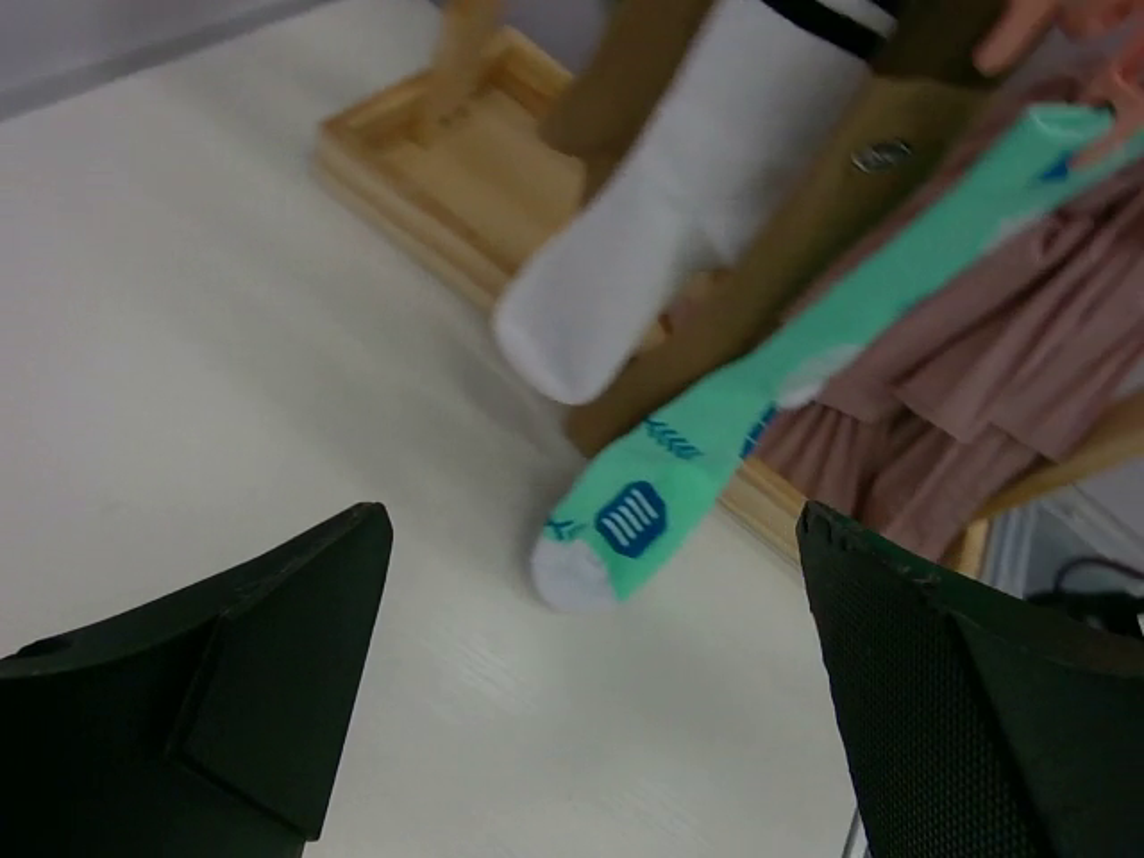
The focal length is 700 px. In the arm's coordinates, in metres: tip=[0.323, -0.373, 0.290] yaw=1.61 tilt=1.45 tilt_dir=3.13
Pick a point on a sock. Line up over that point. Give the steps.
Sock: pixel (637, 501)
Spot straight below the gripper: (399, 729)
Gap right in the image ≈ 0.115 m
Gap up in the image ≈ 0.127 m
Image right, in the arm's axes = (cos(yaw), sin(yaw)) = (cos(1.61), sin(1.61)) = (-0.039, 0.999)
Image up, in the arm's axes = (-sin(yaw), cos(yaw)) = (-0.999, -0.039)
Move = gap right * image right + gap up * image up = 0.115 * (-0.039, 0.999) + 0.127 * (-0.999, -0.039) = (-0.131, 0.110) m
Goal = tip + move = (0.323, -0.373) + (-0.131, 0.110) = (0.192, -0.263) m
Length of the move = sqrt((-0.131)^2 + 0.110^2) = 0.171 m
Lined up before the move (within 0.02 m)? 0.171 >= 0.02, so no
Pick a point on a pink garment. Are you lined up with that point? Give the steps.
Pink garment: pixel (1003, 367)
Spot straight below the gripper: (399, 729)
Gap right in the image ≈ 0.287 m
Gap up in the image ≈ 0.181 m
Image right, in the arm's axes = (cos(yaw), sin(yaw)) = (cos(1.61), sin(1.61)) = (-0.039, 0.999)
Image up, in the arm's axes = (-sin(yaw), cos(yaw)) = (-0.999, -0.039)
Move = gap right * image right + gap up * image up = 0.287 * (-0.039, 0.999) + 0.181 * (-0.999, -0.039) = (-0.192, 0.280) m
Goal = tip + move = (0.323, -0.373) + (-0.192, 0.280) = (0.131, -0.093) m
Length of the move = sqrt((-0.192)^2 + 0.280^2) = 0.340 m
Lined up (within 0.02 m)? 0.340 >= 0.02, so no
